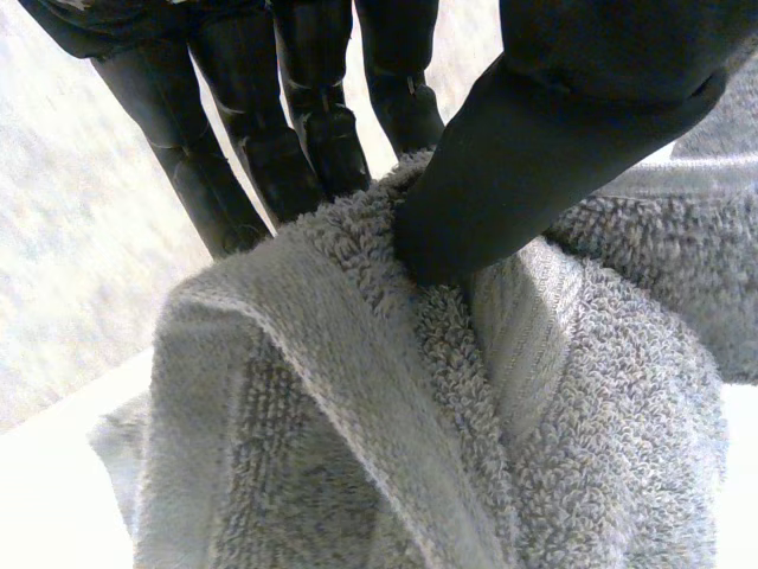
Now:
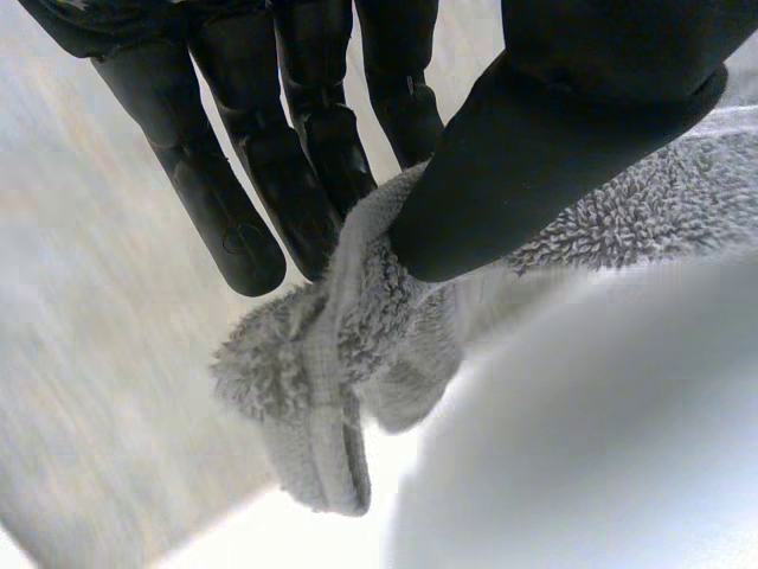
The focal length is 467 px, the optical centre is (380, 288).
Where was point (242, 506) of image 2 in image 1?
[9, 434]
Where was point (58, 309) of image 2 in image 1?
out of view
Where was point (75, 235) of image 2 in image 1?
out of view
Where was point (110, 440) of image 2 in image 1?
out of view
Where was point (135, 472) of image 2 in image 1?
out of view
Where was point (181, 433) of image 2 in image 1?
out of view
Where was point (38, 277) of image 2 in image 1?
out of view
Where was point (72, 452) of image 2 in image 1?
out of view
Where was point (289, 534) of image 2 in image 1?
[50, 454]
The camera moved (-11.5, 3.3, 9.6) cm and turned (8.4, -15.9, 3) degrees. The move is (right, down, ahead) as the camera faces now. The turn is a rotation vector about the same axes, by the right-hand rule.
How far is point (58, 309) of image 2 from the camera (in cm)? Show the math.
In image 1: out of view, so can't triangulate
Depth by eye ≈ 46.8 cm
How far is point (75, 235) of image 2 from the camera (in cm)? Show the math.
In image 1: out of view, so can't triangulate
Depth by eye ≈ 46.7 cm
